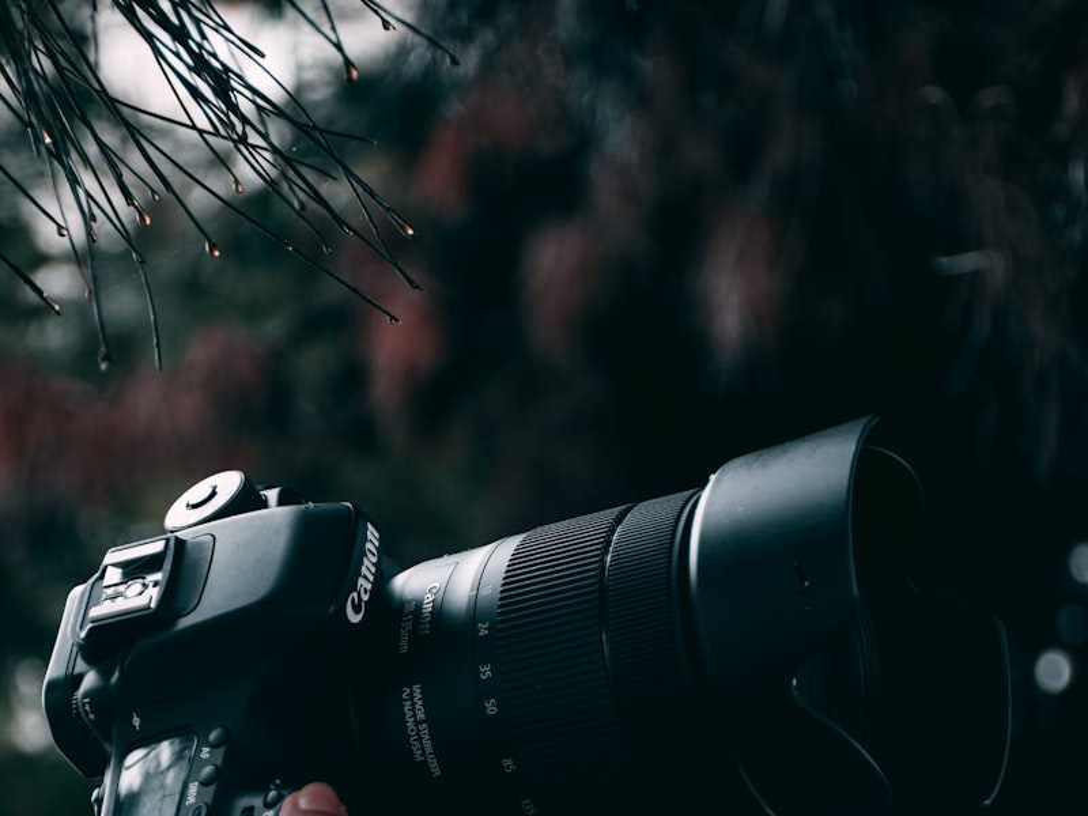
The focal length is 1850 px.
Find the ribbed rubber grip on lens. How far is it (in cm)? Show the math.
Location: (559, 654)
Edge pixels: (556, 524), (562, 793)
Size in the image = √((562 − 556)² + (793 − 524)²) = 269 px
True size ≈ 6.4 cm
Distance = focal length × true size ÷ size in the image = 1850 × 6.4 ÷ 269 = 44.0 cm
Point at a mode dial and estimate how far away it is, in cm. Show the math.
Location: (214, 501)
Edge pixels: (163, 518), (256, 486)
Size in the image = √((256 − 163)² + (518 − 486)²) = 98 px
True size ≈ 2.5 cm
Distance = focal length × true size ÷ size in the image = 1850 × 2.5 ÷ 98 = 47.2 cm
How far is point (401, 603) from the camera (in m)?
0.467
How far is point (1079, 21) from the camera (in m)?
0.520
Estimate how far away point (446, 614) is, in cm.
45.8
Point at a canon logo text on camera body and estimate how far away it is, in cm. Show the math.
Location: (363, 577)
Edge pixels: (354, 622), (373, 525)
Size in the image = √((373 − 354)² + (622 − 525)²) = 99 px
True size ≈ 2.4 cm
Distance = focal length × true size ÷ size in the image = 1850 × 2.4 ÷ 99 = 44.8 cm
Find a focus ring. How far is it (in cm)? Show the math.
Location: (646, 624)
Edge pixels: (646, 502), (649, 755)
Size in the image = √((649 − 646)² + (755 − 502)²) = 253 px
True size ≈ 5.9 cm
Distance = focal length × true size ÷ size in the image = 1850 × 5.9 ÷ 253 = 43.1 cm
